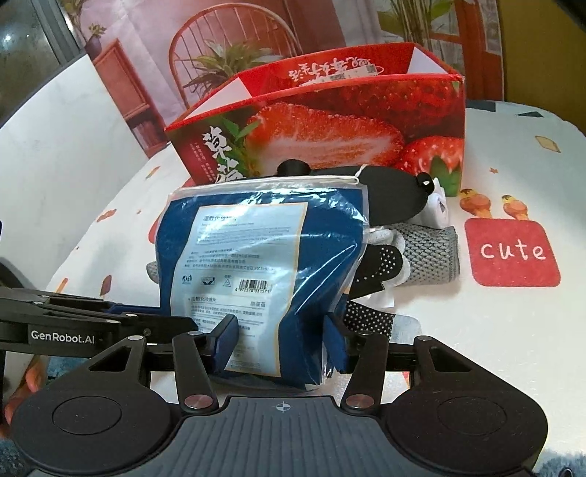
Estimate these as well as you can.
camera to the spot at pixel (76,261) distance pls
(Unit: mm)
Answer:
413 millimetres.
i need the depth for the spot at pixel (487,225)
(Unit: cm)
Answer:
21.4 centimetres.
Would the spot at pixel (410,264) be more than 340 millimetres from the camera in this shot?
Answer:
No.
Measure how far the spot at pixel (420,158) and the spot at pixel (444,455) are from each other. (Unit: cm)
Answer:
24.7 centimetres.
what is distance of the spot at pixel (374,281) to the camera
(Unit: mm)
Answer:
181 millimetres.
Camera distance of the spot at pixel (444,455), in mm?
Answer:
33 millimetres.
